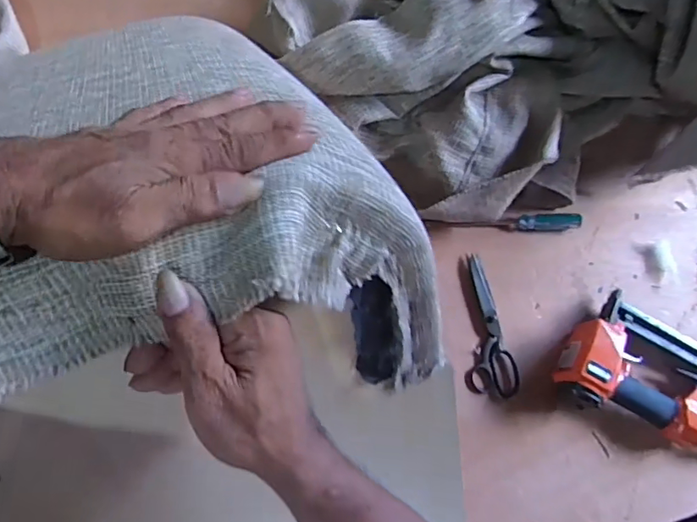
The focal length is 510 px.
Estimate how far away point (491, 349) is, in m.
0.681
